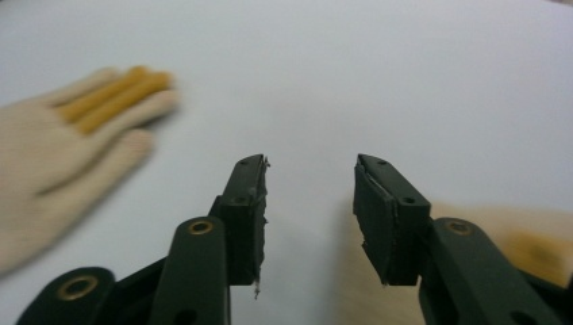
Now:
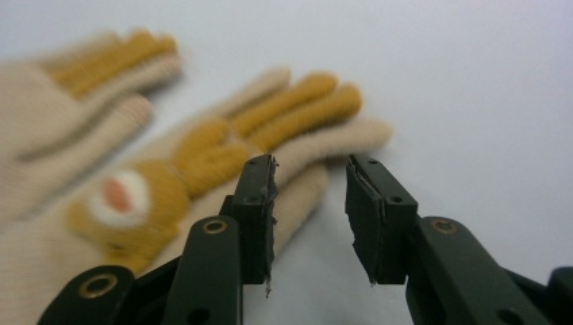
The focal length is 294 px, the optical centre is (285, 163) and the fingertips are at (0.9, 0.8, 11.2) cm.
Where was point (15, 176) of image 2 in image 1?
[34, 210]
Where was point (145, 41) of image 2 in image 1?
[145, 79]
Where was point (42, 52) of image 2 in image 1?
[47, 94]
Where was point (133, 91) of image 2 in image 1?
[135, 124]
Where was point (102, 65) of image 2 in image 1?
[105, 102]
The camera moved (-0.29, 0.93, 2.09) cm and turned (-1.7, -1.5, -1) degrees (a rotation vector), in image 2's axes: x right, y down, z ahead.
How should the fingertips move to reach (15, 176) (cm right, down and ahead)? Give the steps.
Same point in image 1: (34, 210)
Lens distortion: small
Corrected for the turn = (34, 210) rotated by (1.7, 1.5, 1) degrees = (47, 196)
Parallax in x = 47 - 15 = 32 px
Pixels from centre = 47 - 285 = -238 px
Depth = (focal length × move right - pixels from centre × move ahead) / parallax = (294 × (-0.29) - (-238) × 2.09) / 32 = (-85.26 - (-497.42)) / 32 = 412.16 / 32 = 12.9 cm
Right of the camera = (x - centre x) × depth / focal length = (15 - 285) × 12.9 / 294 = -11.8 cm
Down from the camera = (y - centre y) × depth / focal length = (176 - 163) × 12.9 / 294 = 0.6 cm
From the fingertips = (right, down, depth) - fingertips = (-11.8, 0.6, 12.9) - (0.9, 0.8, 11.2) = (-12.7, -0.2, 1.7) cm
Would closing now pinch that exact spot? no
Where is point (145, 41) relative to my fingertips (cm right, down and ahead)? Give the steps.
Same point in image 1: (145, 79)
Lens distortion: small
Corrected for the turn = (145, 79) rotated by (1.7, 1.5, 1) degrees = (155, 68)
Parallax in y = 68 - 41 = 27 px
Pixels from centre = 68 - 163 = -95 px
Depth = (focal length × move down - pixels from centre × move ahead) / parallax = (294 × 0.93 - (-95) × 2.09) / 27 = (273.42 - (-198.55)) / 27 = 471.97 / 27 = 17.5 cm
Right of the camera = (x - centre x) × depth / focal length = (145 - 285) × 17.5 / 294 = -8.3 cm
Down from the camera = (y - centre y) × depth / focal length = (41 - 163) × 17.5 / 294 = -7.3 cm
From the fingertips = (right, down, depth) - fingertips = (-8.3, -7.3, 17.5) - (0.9, 0.8, 11.2) = (-9.2, -8.1, 6.3) cm
Would closing now pinch that exact spot? no
